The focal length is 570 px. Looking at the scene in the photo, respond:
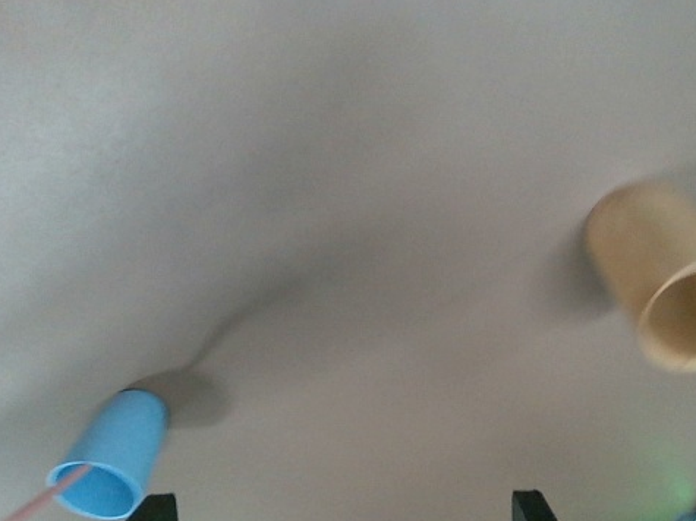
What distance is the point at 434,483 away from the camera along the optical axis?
62.6cm

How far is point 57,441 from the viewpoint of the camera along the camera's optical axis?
627 mm

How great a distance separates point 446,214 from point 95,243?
29.8cm

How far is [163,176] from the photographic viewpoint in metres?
0.462

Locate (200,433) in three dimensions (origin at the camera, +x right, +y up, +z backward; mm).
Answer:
(-159, -188, -613)

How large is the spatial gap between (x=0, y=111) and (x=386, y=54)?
0.955ft

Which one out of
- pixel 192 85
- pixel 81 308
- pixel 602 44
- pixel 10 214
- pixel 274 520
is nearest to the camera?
pixel 602 44

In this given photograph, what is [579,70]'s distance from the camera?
0.394 meters

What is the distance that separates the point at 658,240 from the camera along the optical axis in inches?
14.70

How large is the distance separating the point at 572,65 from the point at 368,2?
0.482 ft

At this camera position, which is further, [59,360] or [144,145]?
[59,360]

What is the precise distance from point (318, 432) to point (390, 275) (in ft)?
0.693

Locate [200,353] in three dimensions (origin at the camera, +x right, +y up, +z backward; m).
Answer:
(-0.142, -0.091, -0.555)

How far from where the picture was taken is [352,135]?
17.04 inches

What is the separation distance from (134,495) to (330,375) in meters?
0.207

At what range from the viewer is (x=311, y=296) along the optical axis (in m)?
0.510

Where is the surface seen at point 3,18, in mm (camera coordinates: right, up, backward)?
(-235, 166, -412)

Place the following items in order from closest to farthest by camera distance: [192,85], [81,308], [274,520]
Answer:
[192,85] → [81,308] → [274,520]

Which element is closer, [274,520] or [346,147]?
[346,147]

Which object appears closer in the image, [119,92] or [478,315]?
[119,92]

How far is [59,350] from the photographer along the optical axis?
56.0 cm

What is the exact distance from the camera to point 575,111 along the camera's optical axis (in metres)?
0.408

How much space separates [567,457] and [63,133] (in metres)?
0.568
